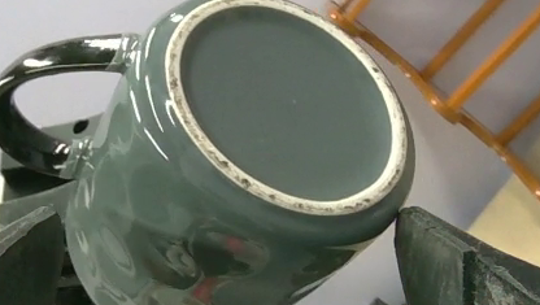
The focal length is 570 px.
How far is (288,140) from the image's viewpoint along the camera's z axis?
145 mm

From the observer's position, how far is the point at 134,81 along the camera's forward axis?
0.139m

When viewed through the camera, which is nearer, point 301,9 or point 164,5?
point 301,9

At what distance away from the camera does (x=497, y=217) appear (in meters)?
0.691

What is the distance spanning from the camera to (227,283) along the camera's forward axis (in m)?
0.148

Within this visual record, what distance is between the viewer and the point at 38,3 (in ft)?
2.135

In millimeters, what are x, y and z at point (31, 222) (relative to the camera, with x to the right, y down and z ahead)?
(-55, 16, 128)

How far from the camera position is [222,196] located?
128 mm

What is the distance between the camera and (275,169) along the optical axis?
5.40 inches

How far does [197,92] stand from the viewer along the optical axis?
0.455 ft

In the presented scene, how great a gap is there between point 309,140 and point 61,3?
0.594 m

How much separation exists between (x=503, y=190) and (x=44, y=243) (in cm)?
67.8

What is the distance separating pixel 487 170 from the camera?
76.6 cm

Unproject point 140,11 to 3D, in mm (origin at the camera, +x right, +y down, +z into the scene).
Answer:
(-155, -169, 668)

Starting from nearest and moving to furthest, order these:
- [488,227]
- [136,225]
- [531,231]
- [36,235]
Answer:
1. [36,235]
2. [136,225]
3. [531,231]
4. [488,227]

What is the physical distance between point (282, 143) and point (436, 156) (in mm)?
648

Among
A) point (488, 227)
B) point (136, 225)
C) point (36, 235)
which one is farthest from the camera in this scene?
point (488, 227)

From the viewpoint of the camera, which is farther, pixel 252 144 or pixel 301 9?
pixel 301 9

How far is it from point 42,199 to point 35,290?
0.376 ft

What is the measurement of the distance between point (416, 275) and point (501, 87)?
2.147 feet

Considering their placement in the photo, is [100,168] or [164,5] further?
[164,5]

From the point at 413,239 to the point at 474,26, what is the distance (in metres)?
0.613

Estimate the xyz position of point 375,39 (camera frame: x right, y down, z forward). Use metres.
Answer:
(0.124, -0.134, 0.680)
